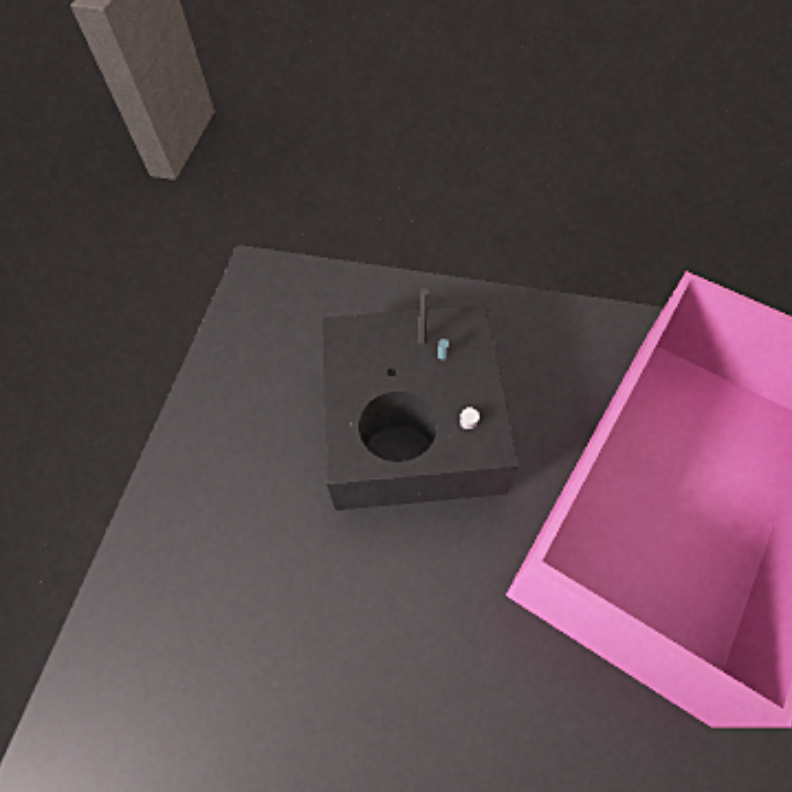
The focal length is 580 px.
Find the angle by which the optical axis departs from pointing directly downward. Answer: 30 degrees
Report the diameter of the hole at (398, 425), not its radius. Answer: 5.5 centimeters
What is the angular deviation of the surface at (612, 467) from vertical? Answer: 90 degrees
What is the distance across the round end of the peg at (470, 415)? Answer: 1.2 centimeters
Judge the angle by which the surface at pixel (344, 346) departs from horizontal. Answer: 0 degrees
